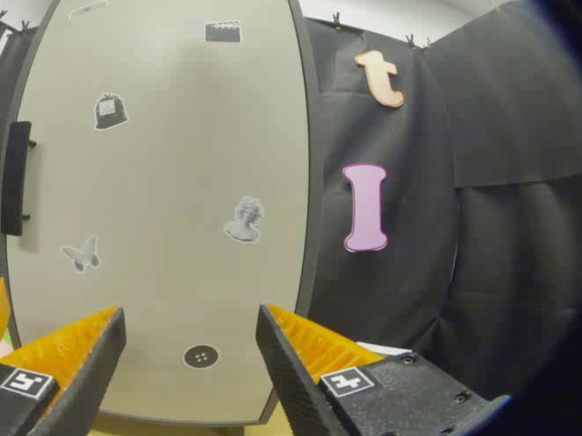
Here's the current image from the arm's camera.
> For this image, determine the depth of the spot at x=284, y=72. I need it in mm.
283 millimeters
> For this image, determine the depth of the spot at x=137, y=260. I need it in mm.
257 millimeters
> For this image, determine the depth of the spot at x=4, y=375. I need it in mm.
38 millimeters
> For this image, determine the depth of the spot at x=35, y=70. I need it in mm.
191 millimeters
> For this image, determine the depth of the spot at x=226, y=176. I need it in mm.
275 millimeters
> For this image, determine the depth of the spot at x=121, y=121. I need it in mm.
238 millimeters
